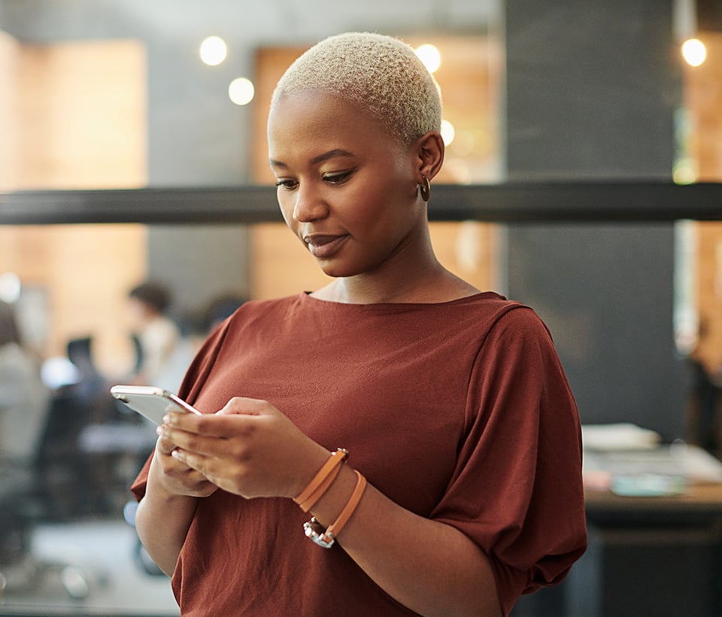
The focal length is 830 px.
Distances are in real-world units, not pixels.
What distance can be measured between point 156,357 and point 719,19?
2014mm

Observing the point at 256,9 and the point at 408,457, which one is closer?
the point at 408,457

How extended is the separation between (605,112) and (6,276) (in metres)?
1.92

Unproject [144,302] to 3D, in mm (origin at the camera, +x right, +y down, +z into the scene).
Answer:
(-711, -21, 2721)

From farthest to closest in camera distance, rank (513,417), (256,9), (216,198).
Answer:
(256,9) → (216,198) → (513,417)

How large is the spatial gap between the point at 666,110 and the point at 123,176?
64.9 inches

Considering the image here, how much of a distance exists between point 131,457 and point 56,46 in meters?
1.35

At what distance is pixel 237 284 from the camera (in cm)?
271

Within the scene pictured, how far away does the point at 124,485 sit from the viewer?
9.07 feet

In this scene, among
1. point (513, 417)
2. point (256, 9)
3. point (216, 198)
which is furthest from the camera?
point (256, 9)

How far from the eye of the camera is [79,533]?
275 cm

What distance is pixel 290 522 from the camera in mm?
893

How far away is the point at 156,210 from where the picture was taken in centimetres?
209

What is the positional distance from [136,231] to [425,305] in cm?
195

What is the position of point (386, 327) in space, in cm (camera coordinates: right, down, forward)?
(3, 2, 97)

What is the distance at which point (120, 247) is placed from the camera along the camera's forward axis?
107 inches

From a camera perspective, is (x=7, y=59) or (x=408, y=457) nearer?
(x=408, y=457)

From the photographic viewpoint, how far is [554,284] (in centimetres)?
261

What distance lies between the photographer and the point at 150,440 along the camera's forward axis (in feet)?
9.14

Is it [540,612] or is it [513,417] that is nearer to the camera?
[513,417]

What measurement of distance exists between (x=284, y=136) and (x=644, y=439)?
6.57 ft

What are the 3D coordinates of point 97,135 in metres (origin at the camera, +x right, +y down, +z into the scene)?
(-0.84, -0.55, 2.65)

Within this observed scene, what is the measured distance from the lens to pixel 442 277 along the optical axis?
3.33 feet
